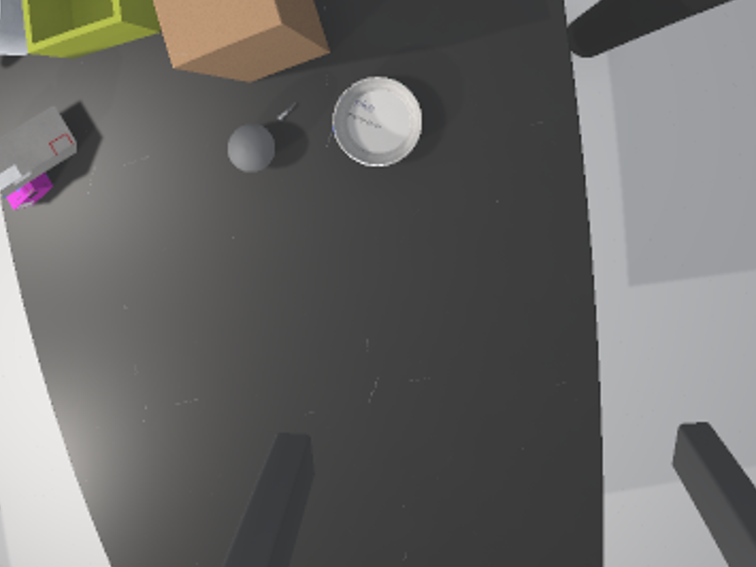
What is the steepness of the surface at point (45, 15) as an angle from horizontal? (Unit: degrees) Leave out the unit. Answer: 90
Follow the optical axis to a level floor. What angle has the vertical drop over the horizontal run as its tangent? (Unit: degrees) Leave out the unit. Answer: 75
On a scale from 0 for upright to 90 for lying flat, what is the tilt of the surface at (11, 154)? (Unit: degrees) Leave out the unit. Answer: 51
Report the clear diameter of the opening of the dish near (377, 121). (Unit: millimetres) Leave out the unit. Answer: 75
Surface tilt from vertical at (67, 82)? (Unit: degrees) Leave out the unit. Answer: 90
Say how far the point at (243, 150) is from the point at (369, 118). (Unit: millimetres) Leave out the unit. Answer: 115
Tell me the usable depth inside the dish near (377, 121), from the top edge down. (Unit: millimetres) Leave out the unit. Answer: 18
